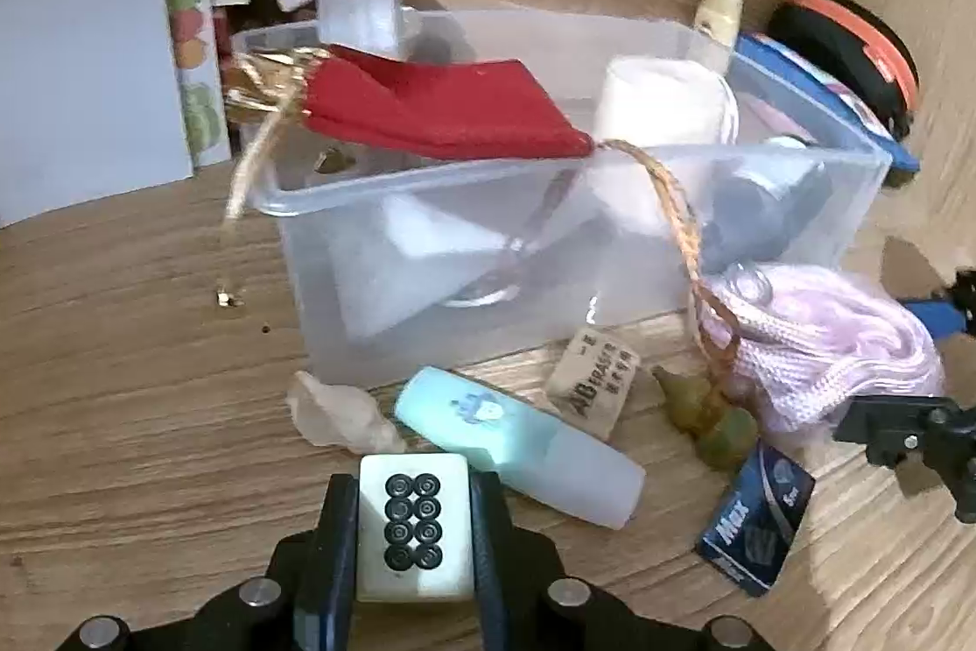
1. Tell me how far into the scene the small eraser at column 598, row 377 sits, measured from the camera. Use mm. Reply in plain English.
The small eraser at column 598, row 377 sits 157 millimetres from the camera.
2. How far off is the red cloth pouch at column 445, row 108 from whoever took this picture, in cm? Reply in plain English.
The camera is separated from the red cloth pouch at column 445, row 108 by 12 centimetres.
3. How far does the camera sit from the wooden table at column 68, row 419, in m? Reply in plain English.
Seen from the camera, the wooden table at column 68, row 419 lies at a depth of 0.15 metres.
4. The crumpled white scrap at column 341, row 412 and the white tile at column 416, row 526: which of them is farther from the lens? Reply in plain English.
As for the crumpled white scrap at column 341, row 412 and the white tile at column 416, row 526, the farther away is the crumpled white scrap.
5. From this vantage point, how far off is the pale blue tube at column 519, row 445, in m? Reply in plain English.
The camera sees the pale blue tube at column 519, row 445 at a depth of 0.14 metres.
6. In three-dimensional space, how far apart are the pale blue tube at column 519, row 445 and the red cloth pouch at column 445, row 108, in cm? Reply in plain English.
The pale blue tube at column 519, row 445 and the red cloth pouch at column 445, row 108 sit about 9 centimetres from each other.
